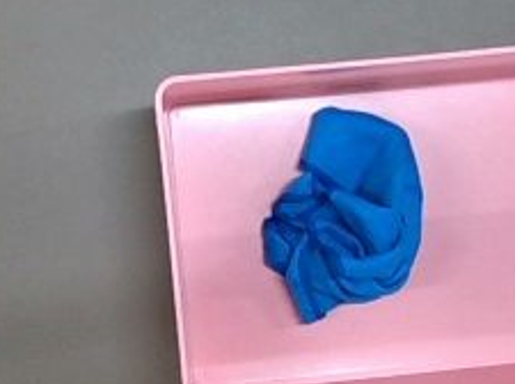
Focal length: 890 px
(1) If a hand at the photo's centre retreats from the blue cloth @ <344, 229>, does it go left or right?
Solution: Left
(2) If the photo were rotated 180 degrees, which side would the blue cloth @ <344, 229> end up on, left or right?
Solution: Left
